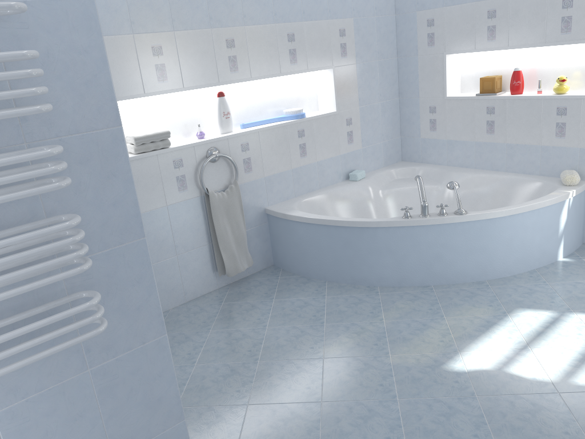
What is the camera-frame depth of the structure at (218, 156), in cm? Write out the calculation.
Opposite edges: (199, 182), (236, 165)
Physical span parallel to the image plane ≈ 26.3 cm
Span in the image = √((236 - 199)² + (182 - 165)²) = 41 px
Focal length ≈ 510 px
Depth = focal length × physical span / span in the image = 510 × 26.3 / 41 = 327.1 cm
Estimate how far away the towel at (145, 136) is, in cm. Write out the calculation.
Opposite edges: (126, 141), (170, 131)
Physical span parallel to the image plane ≈ 27.2 cm
Span in the image = √((170 - 126)² + (141 - 131)²) = 45 px
Depth = focal length × physical span / span in the image = 510 × 27.2 / 45 = 308.3 cm
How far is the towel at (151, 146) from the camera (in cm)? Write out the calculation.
Opposite edges: (127, 149), (170, 143)
Physical span parallel to the image plane ≈ 26.4 cm
Span in the image = √((170 - 127)² + (149 - 143)²) = 43 px
Depth = focal length × physical span / span in the image = 510 × 26.4 / 43 = 313.1 cm
